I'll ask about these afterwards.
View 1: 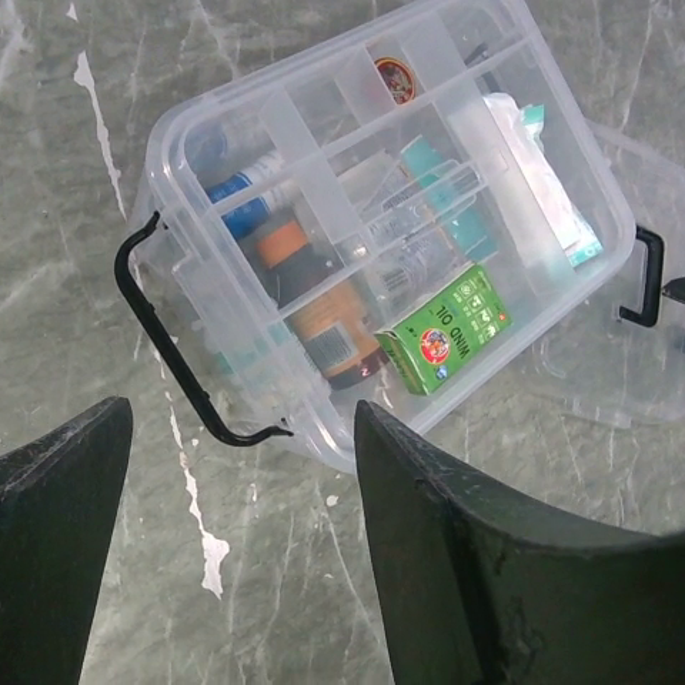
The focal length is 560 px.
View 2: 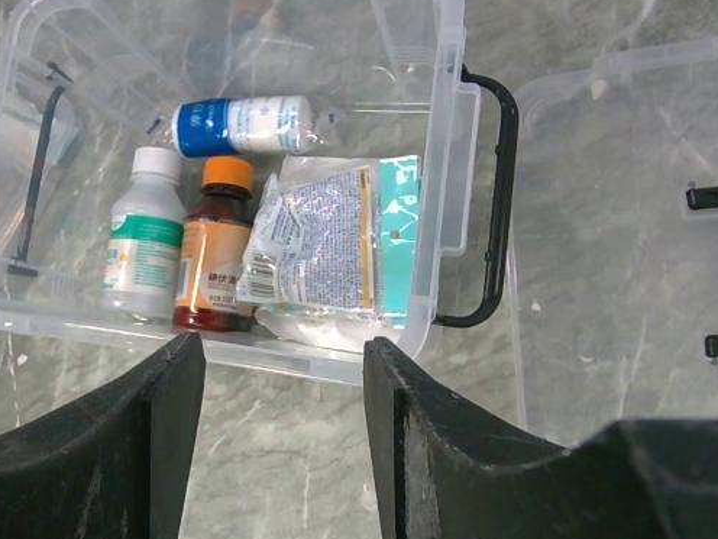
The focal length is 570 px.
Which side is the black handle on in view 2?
Right
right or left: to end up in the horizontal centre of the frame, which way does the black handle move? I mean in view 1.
Right
